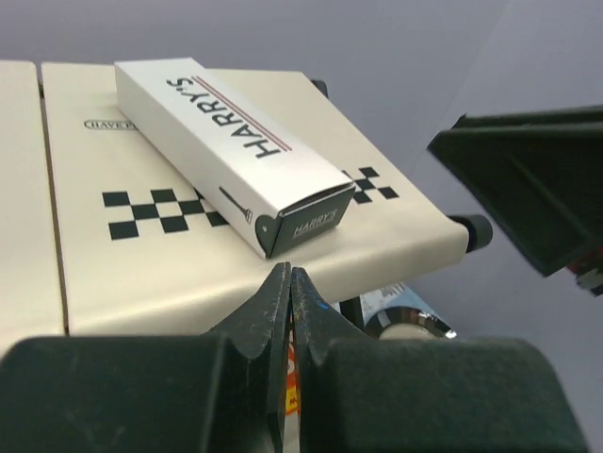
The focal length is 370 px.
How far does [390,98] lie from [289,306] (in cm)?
56.4

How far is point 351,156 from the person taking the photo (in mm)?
284

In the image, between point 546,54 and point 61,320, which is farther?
point 546,54

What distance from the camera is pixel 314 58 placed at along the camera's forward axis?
0.463 meters

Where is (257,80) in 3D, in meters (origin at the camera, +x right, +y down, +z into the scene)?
(-0.033, -0.137, 0.338)

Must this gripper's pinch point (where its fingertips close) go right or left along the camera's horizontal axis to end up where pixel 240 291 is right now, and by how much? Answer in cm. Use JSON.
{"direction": "left", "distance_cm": 2.3}

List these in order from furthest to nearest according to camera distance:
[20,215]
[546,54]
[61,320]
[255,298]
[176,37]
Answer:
[546,54]
[176,37]
[20,215]
[61,320]
[255,298]

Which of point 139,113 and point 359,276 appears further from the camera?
point 139,113

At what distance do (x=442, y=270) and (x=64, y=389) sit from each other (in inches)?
32.16

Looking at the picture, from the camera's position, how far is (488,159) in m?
0.166

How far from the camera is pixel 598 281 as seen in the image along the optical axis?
5.90 inches

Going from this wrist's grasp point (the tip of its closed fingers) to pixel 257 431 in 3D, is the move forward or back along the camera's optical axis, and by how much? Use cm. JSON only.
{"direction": "back", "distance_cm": 9.1}

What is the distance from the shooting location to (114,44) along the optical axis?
33.1 cm

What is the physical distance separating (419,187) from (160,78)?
64.8cm

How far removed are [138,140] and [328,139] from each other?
14.2 centimetres

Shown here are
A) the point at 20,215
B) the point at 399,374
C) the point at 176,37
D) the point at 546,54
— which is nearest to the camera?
the point at 399,374

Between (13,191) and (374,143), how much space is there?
56.5 centimetres

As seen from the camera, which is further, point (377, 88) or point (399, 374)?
point (377, 88)

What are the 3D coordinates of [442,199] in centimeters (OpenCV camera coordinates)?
(29.8, -6.1, 73.9)

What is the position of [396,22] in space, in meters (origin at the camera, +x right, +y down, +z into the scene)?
(0.139, -0.282, 0.498)

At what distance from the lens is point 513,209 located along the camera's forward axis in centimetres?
16.5

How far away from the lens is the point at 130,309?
146 mm

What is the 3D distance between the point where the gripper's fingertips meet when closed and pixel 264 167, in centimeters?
6.1

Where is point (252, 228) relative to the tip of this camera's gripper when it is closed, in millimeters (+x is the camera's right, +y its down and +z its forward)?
(-19, -19, 34)

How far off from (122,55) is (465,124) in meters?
0.308

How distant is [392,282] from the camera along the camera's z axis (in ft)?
0.715

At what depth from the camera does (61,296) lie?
147mm
